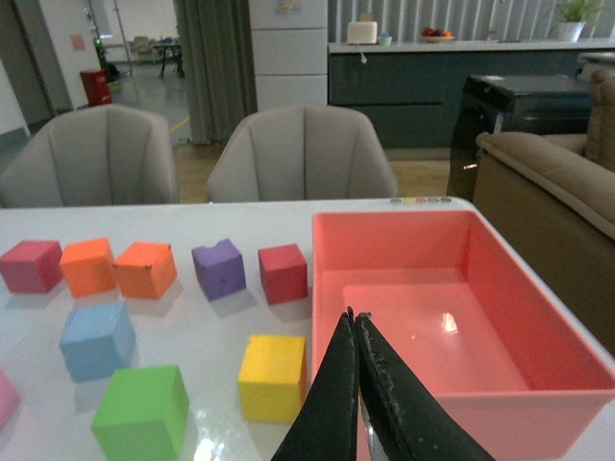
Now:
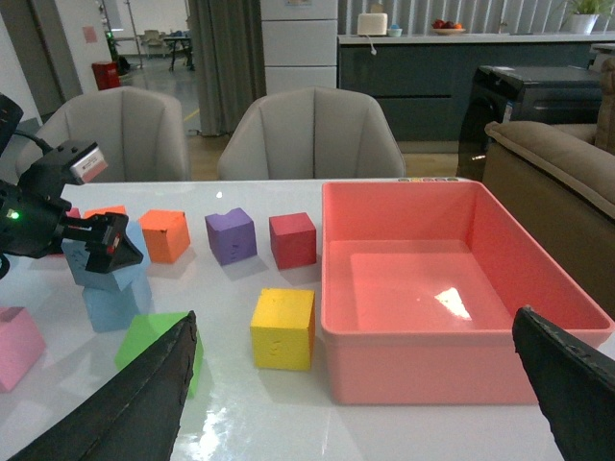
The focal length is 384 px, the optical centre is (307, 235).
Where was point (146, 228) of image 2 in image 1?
[130, 263]
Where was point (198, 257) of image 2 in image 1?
[185, 291]
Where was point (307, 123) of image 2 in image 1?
[297, 141]
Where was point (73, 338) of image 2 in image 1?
[51, 389]
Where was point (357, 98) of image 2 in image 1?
[348, 116]
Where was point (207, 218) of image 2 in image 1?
[193, 251]
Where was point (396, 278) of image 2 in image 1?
[390, 312]
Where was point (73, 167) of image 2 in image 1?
moved
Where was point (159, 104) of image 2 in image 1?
[146, 123]
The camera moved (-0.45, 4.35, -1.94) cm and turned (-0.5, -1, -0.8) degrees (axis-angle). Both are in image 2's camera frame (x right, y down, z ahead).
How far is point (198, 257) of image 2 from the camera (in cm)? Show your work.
Match in image 1: (185, 291)
Lens distortion: small
Corrected for the turn = (185, 291) rotated by (0.5, 1, 0.8) degrees = (192, 286)
Disparity in y = 286 - 257 = 29 px
Pixels from centre = 286 - 235 = 51 px
Depth = (focal length * move down - pixels from centre * move ahead) / disparity = (384 * 4.35 - 51 * (-1.94)) / 29 = (1670.4 - (-98.94)) / 29 = 1769.34 / 29 = 61.0 cm
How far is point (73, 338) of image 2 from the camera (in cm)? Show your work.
Match in image 1: (51, 389)
Lens distortion: small
Corrected for the turn = (51, 389) rotated by (0.5, 1, 0.8) degrees = (59, 380)
Disparity in y = 380 - 338 = 42 px
Pixels from centre = 380 - 235 = 145 px
Depth = (focal length * move down - pixels from centre * move ahead) / disparity = (384 * 4.35 - 145 * (-1.94)) / 42 = (1670.4 - (-281.3)) / 42 = 1951.7 / 42 = 46.5 cm
